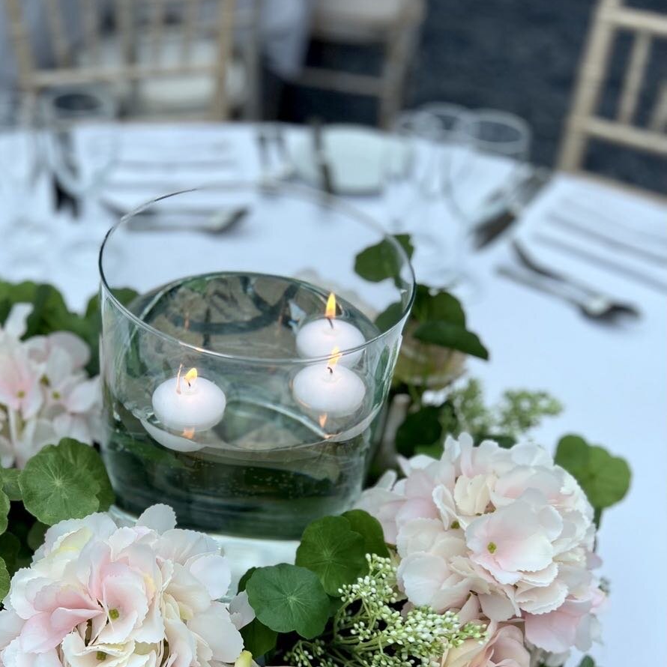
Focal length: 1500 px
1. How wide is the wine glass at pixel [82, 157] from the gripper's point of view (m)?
I'd estimate 0.073 metres.
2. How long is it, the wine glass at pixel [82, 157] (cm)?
It's 20.5 centimetres long.
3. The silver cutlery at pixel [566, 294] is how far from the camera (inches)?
Roughly 65.8 inches.
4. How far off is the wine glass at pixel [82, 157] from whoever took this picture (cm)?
Approximately 166.5 centimetres.
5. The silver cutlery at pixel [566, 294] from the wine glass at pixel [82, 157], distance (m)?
Around 0.560 metres.
